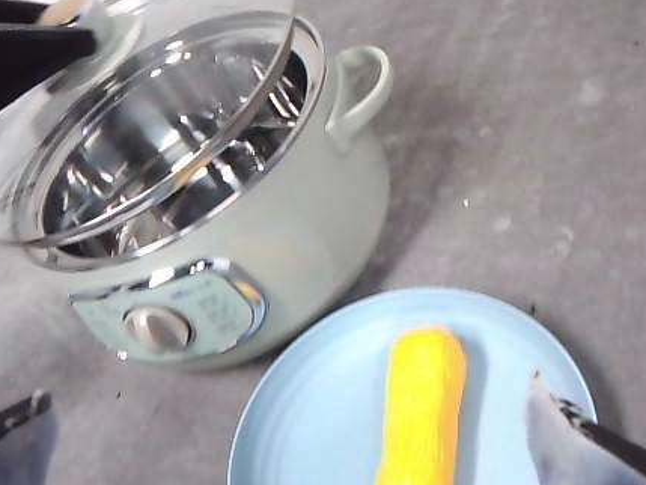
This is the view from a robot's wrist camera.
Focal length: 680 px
depth separation the surface at x=137, y=320 to the lid at x=127, y=101: 124mm
which farther the table at x=585, y=116 or the surface at x=324, y=395: The table at x=585, y=116
the surface at x=204, y=86 depth value: 519mm
